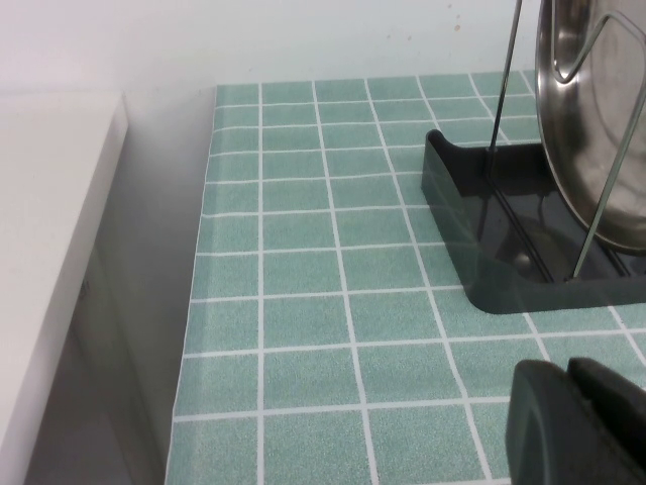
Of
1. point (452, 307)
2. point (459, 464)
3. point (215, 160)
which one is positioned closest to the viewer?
point (459, 464)

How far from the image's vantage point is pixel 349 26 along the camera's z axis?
1.894ft

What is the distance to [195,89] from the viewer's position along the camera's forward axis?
0.611 m

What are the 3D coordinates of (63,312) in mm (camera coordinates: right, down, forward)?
(-169, 41, 405)

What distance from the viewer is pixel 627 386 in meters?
0.098

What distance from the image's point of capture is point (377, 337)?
0.342m

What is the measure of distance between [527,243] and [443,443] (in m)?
0.178

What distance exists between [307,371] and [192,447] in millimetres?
70

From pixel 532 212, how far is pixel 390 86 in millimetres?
222

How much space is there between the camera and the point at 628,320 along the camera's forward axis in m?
0.346

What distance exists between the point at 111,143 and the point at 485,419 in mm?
417

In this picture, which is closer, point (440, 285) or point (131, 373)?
point (440, 285)

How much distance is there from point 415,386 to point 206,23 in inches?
16.12

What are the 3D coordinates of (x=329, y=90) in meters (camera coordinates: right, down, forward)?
(0.010, -0.156, 0.594)

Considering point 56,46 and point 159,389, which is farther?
point 159,389

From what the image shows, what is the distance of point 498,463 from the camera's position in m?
0.280

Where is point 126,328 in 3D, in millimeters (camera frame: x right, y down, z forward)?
(-259, 105, 824)

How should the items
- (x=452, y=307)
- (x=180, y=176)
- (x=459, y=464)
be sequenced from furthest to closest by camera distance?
(x=180, y=176), (x=452, y=307), (x=459, y=464)

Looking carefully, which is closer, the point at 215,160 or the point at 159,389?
the point at 215,160

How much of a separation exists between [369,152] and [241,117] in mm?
130

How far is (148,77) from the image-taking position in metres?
0.601

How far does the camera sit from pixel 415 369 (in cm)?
32.3

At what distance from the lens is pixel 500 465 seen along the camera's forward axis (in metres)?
0.279
